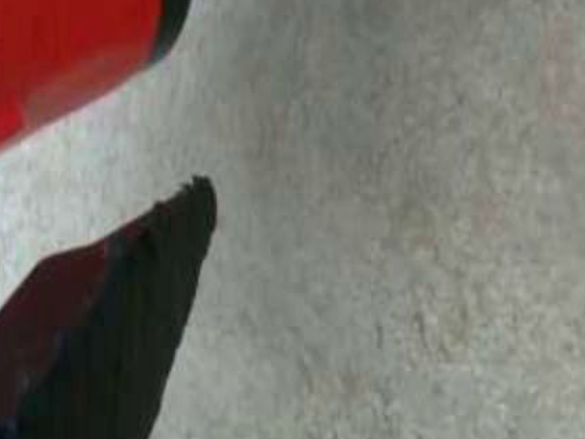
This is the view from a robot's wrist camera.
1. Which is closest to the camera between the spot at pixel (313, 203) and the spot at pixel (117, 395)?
The spot at pixel (117, 395).
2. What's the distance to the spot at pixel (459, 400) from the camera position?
27.8 cm.
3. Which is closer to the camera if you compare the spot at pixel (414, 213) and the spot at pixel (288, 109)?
The spot at pixel (414, 213).
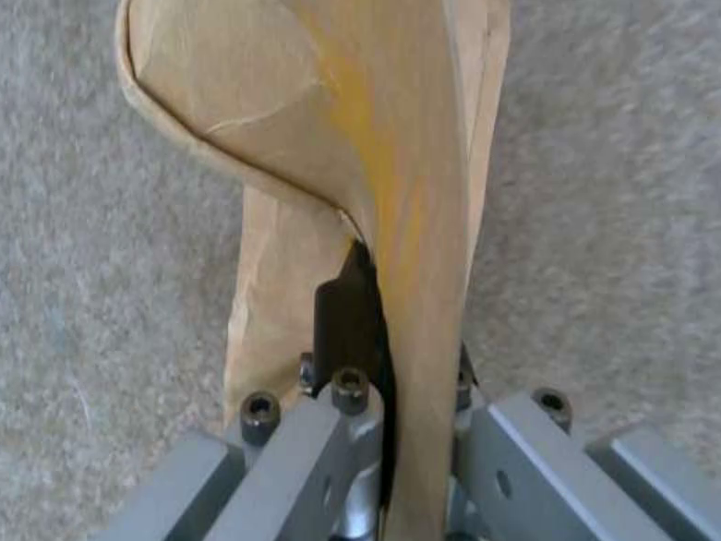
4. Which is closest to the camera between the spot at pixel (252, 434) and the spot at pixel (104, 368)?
The spot at pixel (252, 434).
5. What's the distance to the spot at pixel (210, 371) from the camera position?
19.9 cm.
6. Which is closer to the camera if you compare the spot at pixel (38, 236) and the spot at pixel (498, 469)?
The spot at pixel (498, 469).
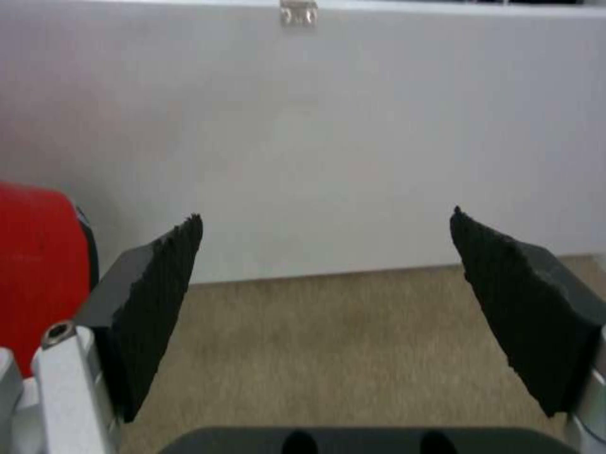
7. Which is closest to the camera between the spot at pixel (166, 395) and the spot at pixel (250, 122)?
The spot at pixel (250, 122).
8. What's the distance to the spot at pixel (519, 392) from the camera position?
55.2 cm.
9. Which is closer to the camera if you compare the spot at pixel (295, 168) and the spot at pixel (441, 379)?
The spot at pixel (295, 168).
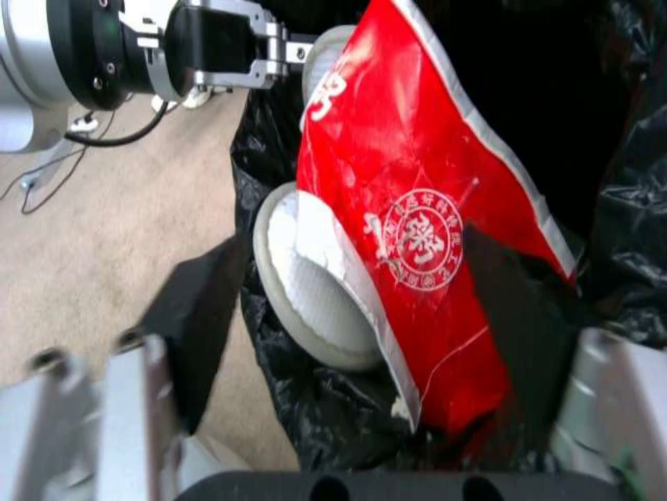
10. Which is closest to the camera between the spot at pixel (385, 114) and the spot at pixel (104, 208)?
The spot at pixel (385, 114).
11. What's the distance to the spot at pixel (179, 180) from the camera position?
105.7 cm.
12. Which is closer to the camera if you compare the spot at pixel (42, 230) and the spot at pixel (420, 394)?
The spot at pixel (420, 394).
